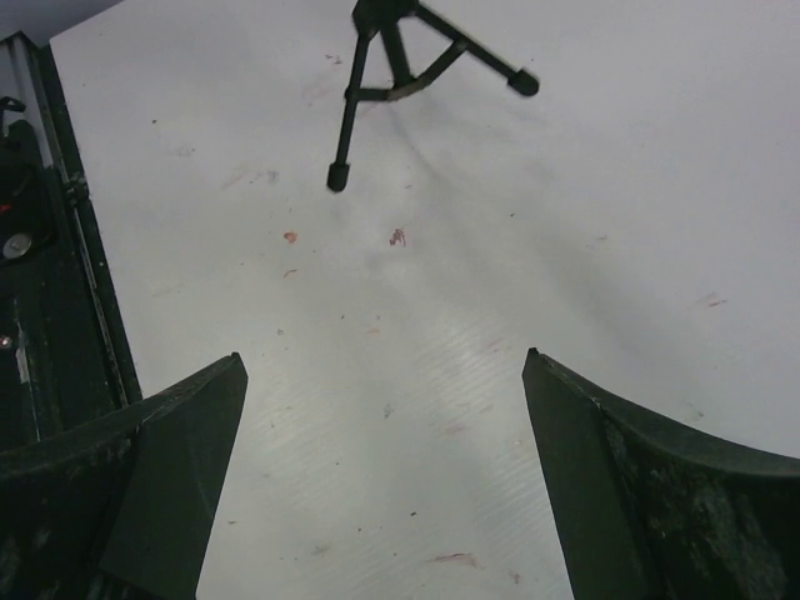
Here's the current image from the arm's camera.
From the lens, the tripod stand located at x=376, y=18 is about 33cm away.
